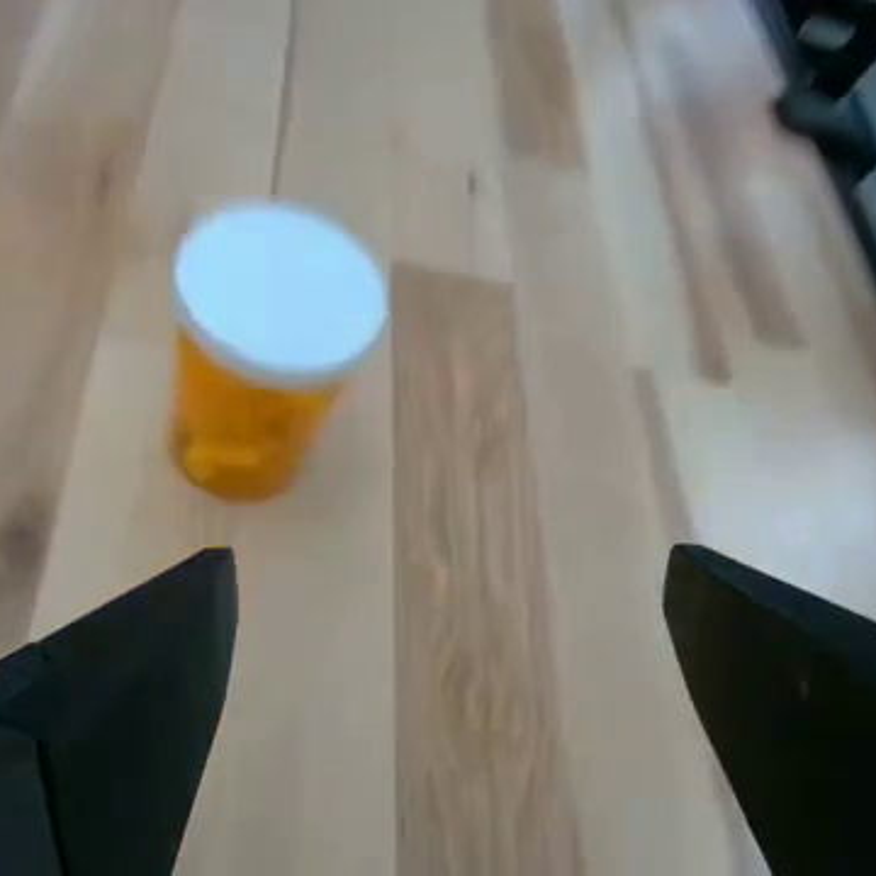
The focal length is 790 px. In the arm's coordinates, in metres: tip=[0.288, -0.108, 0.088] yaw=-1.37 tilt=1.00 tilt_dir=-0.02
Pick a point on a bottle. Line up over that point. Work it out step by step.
Bottle: at (266, 346)
Spot straight below the gripper: (300, 747)
Gap right in the picture ≈ -0.028 m
Gap up in the picture ≈ 0.059 m
Picture right, in the arm's axes = (cos(yaw), sin(yaw)) = (cos(-1.37), sin(-1.37)) = (0.199, -0.980)
Picture up, in the arm's axes = (-sin(yaw), cos(yaw)) = (0.980, 0.199)
Move = gap right × picture right + gap up × picture up = -0.028 × (0.199, -0.980) + 0.059 × (0.980, 0.199) = (0.052, 0.039) m
Target = tip + move = (0.288, -0.108) + (0.052, 0.039) = (0.340, -0.069) m
Length of the move = √(0.052² + 0.039²) = 0.065 m
Lined up to begin with (within 0.02 m)? 0.065 ≥ 0.02, so no
